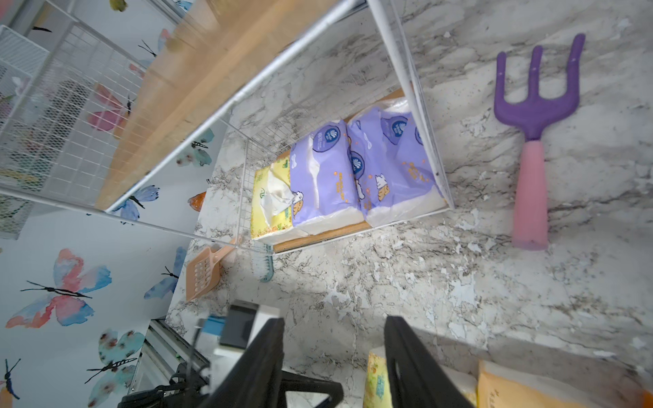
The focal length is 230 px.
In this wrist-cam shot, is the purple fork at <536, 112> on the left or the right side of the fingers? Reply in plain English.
Right, that's it.

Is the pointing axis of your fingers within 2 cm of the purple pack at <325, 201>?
no

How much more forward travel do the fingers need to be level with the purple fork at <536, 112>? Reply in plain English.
20.0 cm ahead.

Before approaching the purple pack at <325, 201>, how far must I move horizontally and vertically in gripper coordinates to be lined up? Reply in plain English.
The gripper should go 0.6 cm left and 4.2 cm down.

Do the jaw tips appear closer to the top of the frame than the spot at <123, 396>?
Yes.

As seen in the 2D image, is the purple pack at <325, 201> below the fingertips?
No.

